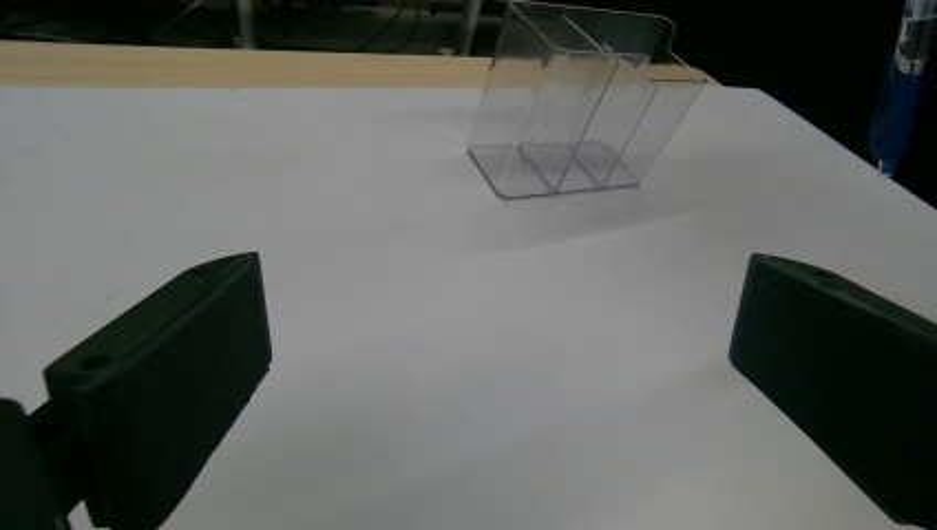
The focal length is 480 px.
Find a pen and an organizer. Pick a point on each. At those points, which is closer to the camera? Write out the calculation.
Pen: pixel (896, 126), depth ≈ 22.2 cm
Organizer: pixel (591, 87), depth ≈ 27.1 cm
Depths: 22.2 < 27.1
Answer: pen
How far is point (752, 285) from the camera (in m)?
0.089
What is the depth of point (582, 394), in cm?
22.4
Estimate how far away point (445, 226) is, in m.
0.282
